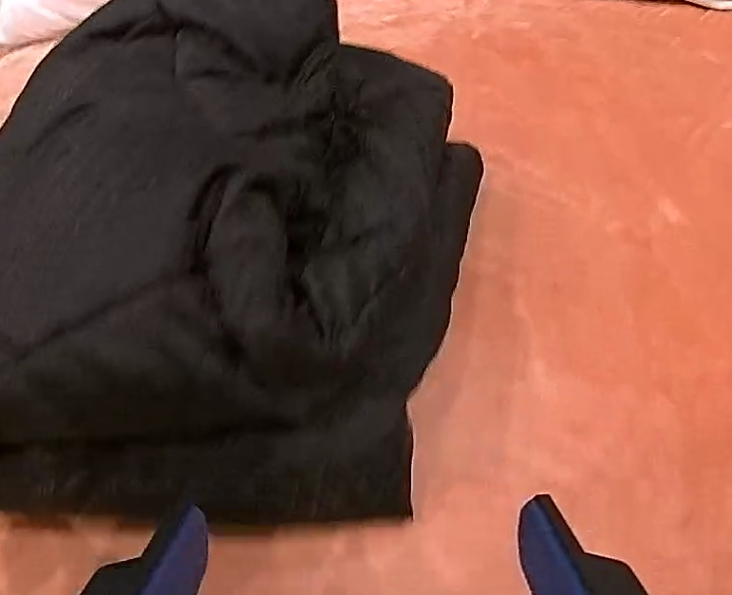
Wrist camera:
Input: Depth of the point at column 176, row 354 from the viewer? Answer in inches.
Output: 7.2 inches
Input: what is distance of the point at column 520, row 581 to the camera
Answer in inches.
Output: 7.8 inches
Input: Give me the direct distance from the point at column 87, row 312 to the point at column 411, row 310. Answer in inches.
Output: 5.2 inches
